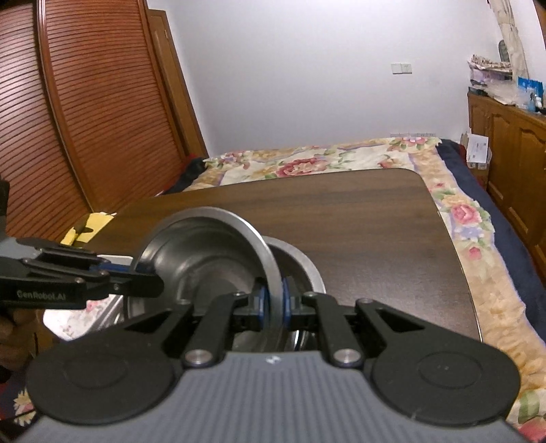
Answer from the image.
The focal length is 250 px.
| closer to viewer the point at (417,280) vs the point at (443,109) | the point at (417,280) |
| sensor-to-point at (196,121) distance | 232 centimeters |
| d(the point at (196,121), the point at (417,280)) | 256 centimeters |
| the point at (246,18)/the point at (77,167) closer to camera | the point at (77,167) |
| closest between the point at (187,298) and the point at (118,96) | the point at (187,298) |
